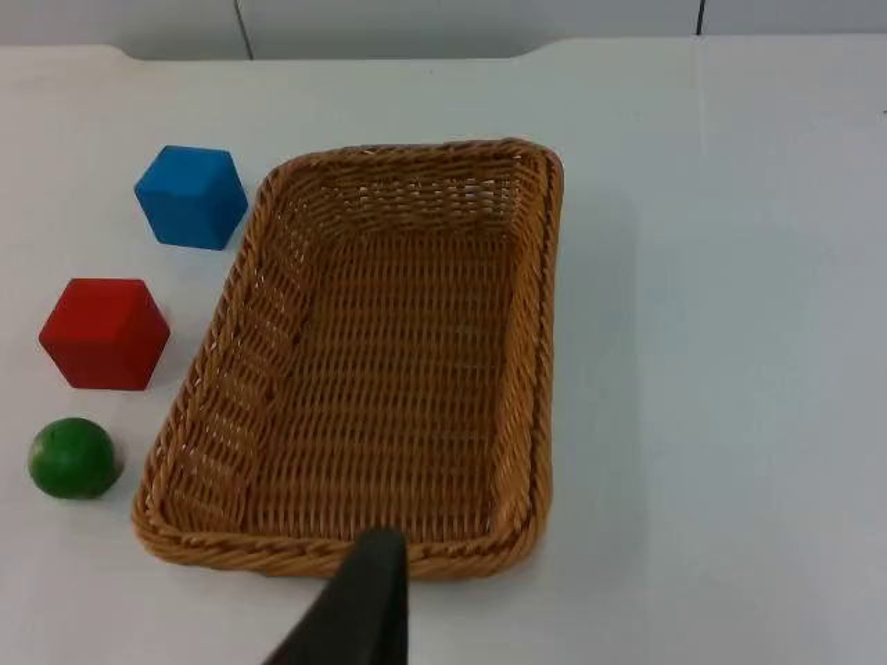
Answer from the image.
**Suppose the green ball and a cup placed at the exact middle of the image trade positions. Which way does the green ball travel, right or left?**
right

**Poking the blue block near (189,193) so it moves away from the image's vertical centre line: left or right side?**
right

